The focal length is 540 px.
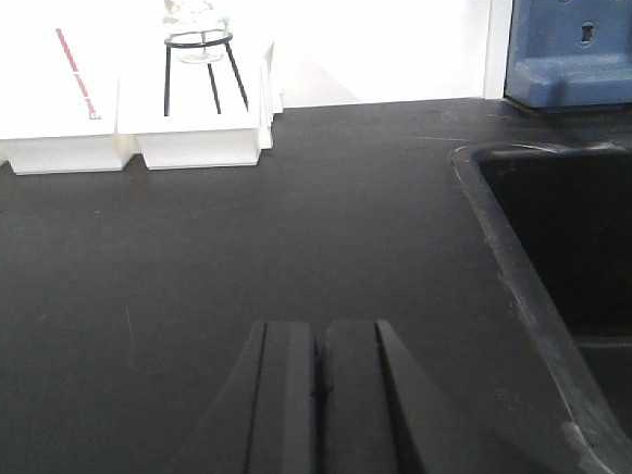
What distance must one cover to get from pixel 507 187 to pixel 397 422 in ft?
1.747

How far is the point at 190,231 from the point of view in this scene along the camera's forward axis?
486 mm

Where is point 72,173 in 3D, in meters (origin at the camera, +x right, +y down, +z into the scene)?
(-0.278, -0.073, 0.616)

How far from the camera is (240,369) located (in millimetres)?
98

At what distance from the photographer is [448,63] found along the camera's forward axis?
738mm

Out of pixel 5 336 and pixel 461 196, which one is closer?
pixel 5 336

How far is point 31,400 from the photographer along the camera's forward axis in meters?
0.323

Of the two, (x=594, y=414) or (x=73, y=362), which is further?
(x=73, y=362)

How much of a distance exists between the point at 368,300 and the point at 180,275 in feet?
0.496

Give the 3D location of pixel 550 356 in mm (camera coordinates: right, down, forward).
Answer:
(137, 70, 318)

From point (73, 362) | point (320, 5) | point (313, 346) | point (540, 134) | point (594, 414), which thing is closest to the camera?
point (313, 346)

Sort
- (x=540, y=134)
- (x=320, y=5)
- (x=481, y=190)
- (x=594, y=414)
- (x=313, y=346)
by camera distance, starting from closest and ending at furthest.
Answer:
(x=313, y=346) → (x=594, y=414) → (x=481, y=190) → (x=540, y=134) → (x=320, y=5)

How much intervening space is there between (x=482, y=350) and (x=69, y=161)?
49.9 cm

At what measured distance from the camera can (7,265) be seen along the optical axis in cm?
45.6

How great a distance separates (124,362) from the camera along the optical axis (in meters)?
0.345

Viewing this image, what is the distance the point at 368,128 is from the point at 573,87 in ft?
0.820

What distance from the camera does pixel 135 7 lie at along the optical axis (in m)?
0.722

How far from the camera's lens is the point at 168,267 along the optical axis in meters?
0.438

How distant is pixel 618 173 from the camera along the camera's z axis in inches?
21.73

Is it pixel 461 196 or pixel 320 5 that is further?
pixel 320 5

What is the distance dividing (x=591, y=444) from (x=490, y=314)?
0.111m

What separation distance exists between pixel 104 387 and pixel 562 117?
0.577 m

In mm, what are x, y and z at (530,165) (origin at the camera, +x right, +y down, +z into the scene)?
(218, -73, 545)
